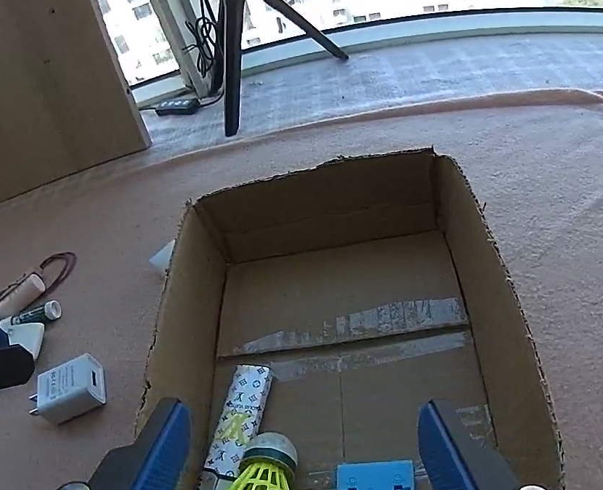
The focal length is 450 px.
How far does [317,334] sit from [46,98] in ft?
1.475

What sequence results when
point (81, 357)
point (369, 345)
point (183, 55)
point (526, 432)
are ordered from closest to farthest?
point (526, 432) → point (369, 345) → point (81, 357) → point (183, 55)

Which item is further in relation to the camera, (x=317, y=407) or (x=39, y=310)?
(x=39, y=310)

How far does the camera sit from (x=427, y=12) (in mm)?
543

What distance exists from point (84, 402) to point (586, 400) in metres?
0.304

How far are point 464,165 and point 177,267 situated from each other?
23.4cm

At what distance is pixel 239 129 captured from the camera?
1.569 ft

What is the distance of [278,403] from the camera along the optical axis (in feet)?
0.779

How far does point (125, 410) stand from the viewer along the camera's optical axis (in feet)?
0.861

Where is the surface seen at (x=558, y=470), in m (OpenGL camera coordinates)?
(0.091, -0.076, -0.124)

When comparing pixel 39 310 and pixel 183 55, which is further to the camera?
pixel 183 55

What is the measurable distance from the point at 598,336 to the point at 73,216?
0.492 meters

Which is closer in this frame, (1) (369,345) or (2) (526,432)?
(2) (526,432)

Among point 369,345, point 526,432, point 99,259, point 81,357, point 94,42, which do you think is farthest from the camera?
point 94,42

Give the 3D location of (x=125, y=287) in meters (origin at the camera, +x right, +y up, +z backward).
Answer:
(-0.143, -0.032, -0.344)

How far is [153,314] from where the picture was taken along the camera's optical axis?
31.5 centimetres

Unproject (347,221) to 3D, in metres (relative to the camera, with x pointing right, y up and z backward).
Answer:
(0.030, 0.016, -0.295)

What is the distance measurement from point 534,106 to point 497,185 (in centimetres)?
13.5

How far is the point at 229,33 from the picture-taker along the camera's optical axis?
434mm

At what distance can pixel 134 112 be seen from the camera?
1.593 ft

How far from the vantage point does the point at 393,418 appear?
0.215 metres

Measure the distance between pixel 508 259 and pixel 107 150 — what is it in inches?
18.20

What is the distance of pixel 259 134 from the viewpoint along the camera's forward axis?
1.497ft
